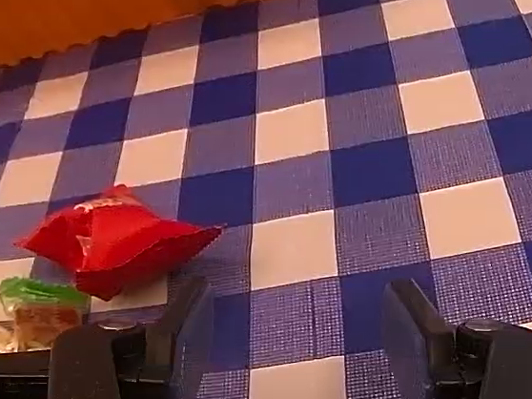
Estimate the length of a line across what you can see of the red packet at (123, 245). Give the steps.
Actual size: about 3.2 cm
Opposite edges: (101, 194), (141, 288)
Size in the image = sqrt((141 - 101)^2 + (288 - 194)^2) = 102 px
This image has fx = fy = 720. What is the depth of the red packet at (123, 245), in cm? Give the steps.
Distance = focal length * actual size / size in the image = 720 * 3.2 / 102 = 22.6 cm
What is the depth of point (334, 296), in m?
0.208
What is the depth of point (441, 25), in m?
0.290
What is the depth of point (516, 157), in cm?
22.9
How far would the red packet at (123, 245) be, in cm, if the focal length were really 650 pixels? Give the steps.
Distance = focal length * actual size / size in the image = 650 * 3.2 / 102 = 20.4 cm
